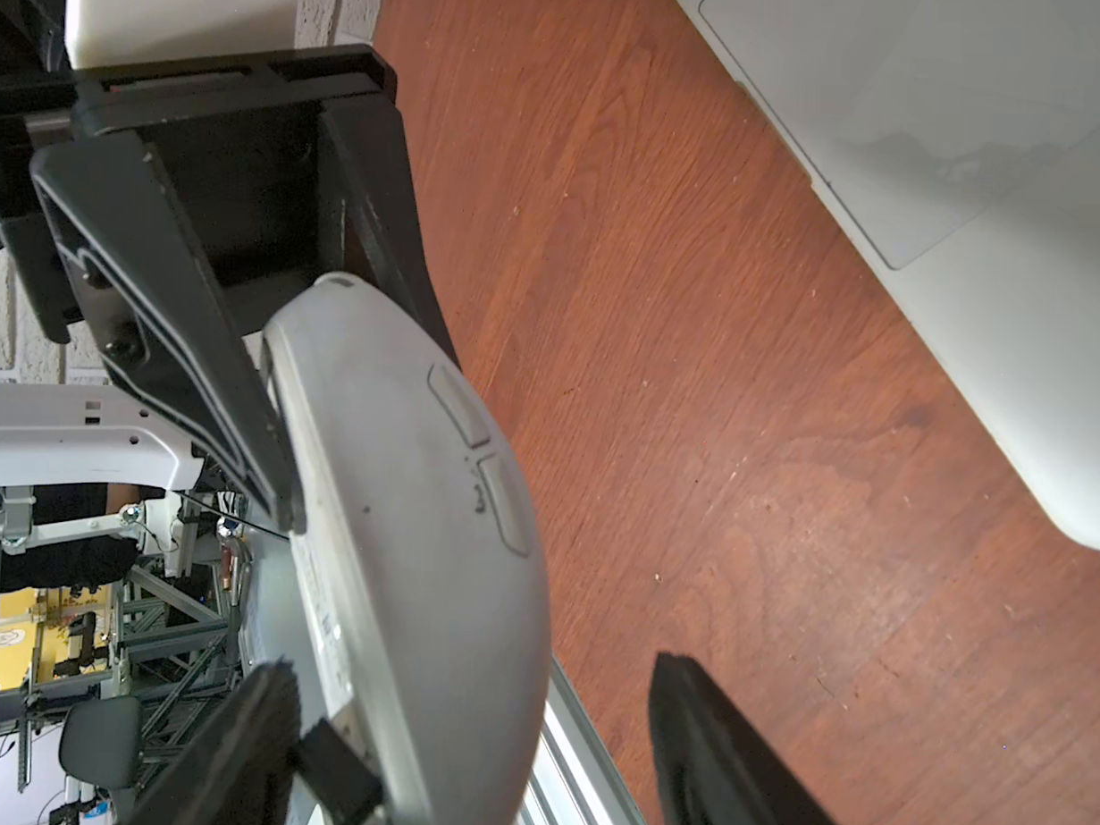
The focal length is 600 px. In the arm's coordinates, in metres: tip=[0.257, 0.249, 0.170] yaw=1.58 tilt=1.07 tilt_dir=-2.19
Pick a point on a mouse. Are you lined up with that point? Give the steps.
Mouse: at (409, 523)
Spot straight below the gripper: (481, 697)
Error right in the image ≈ -0.002 m
Error up in the image ≈ 0.026 m
Image right, in the arm's axes = (cos(yaw), sin(yaw)) = (cos(1.58), sin(1.58)) = (-0.009, 1.000)
Image up, in the arm's axes = (-sin(yaw), cos(yaw)) = (-1.000, -0.009)
Move = error right · image right + error up · image up = -0.002 · (-0.009, 1.000) + 0.026 · (-1.000, -0.009) = (-0.026, -0.002) m
Target = tip + move = (0.257, 0.249) + (-0.026, -0.002) = (0.231, 0.247) m
Distance to move = √((-0.026)² + (-0.002)²) = 0.026 m
Lined up (within 0.02 m)? 0.026 ≥ 0.02, so no
